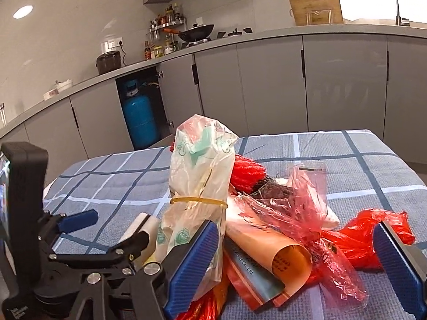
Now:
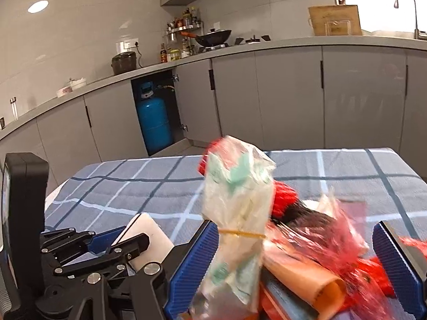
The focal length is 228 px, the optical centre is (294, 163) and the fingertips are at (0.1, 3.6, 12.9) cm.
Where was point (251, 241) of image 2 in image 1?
[211, 207]
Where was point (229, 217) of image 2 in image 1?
[191, 186]
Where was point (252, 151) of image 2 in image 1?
[215, 125]
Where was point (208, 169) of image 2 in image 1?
[175, 145]
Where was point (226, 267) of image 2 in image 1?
[186, 233]
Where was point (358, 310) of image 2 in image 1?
[326, 282]
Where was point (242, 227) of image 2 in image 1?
[201, 194]
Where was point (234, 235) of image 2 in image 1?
[194, 202]
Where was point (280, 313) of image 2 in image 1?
[246, 284]
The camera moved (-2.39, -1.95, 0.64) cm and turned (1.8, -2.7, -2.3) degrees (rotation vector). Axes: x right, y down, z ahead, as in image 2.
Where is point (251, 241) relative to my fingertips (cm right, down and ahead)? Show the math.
In image 1: (211, 207)
Lens distortion: too large to triangulate
Depth: about 14.8 cm
Right of the camera: about -2.9 cm
Down from the camera: about 5.3 cm
From the fingertips = (right, down, depth) - fingertips = (-2.9, 5.3, 14.8) - (0.1, 3.6, 12.9) = (-3.0, 1.7, 1.9) cm
Between the fingers? no
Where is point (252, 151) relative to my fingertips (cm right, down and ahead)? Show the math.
In image 1: (215, 125)
Lens distortion: too large to triangulate
Depth: about 18.2 cm
Right of the camera = (x - centre x) * depth / focal length = (252 - 294) * 18.2 / 228 = -3.4 cm
Down from the camera = (y - centre y) * depth / focal length = (151 - 163) * 18.2 / 228 = -1.0 cm
From the fingertips = (right, down, depth) - fingertips = (-3.4, -1.0, 18.2) - (0.1, 3.6, 12.9) = (-3.5, -4.6, 5.3) cm
Between the fingers? no
